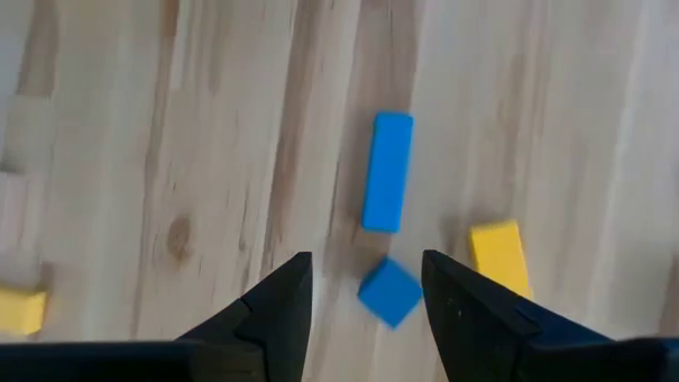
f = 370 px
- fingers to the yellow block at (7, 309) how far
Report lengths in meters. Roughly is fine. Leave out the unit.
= 0.30
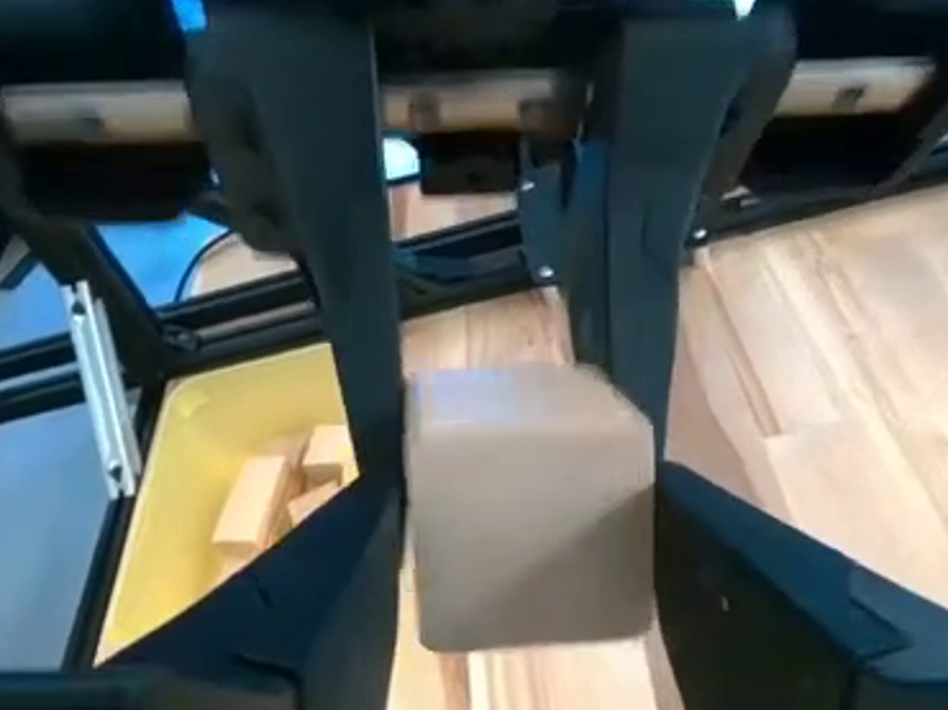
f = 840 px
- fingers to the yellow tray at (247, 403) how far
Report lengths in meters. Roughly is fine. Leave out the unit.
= 0.45
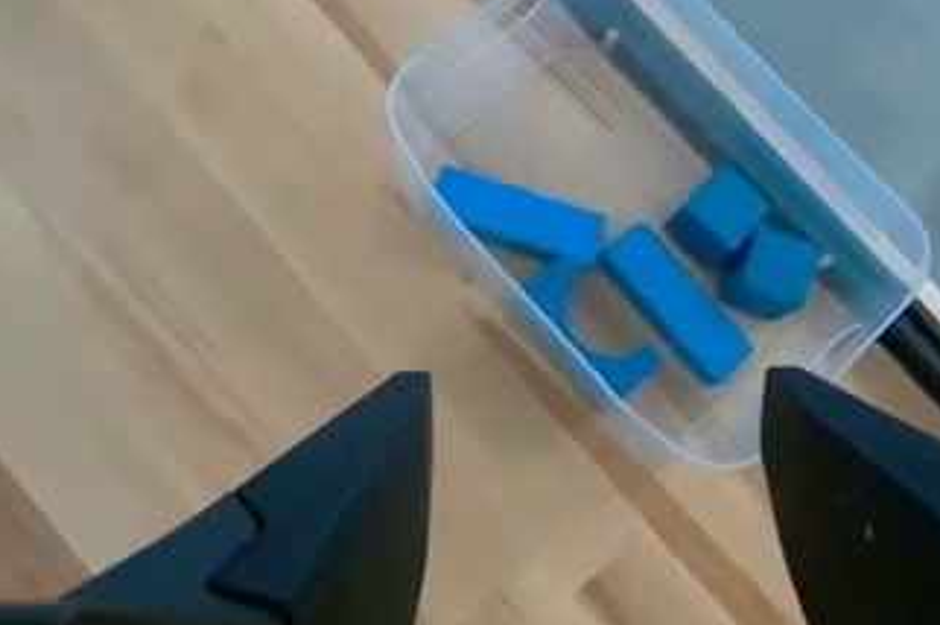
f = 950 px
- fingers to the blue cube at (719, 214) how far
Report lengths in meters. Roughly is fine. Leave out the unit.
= 0.32
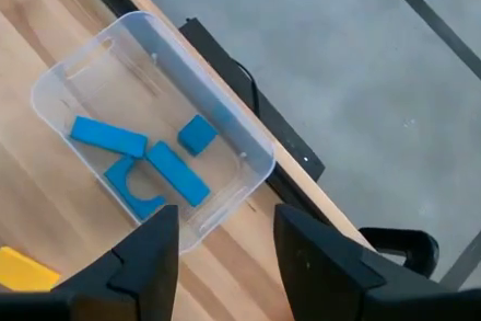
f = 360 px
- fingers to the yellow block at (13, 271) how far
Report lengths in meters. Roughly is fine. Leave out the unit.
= 0.30
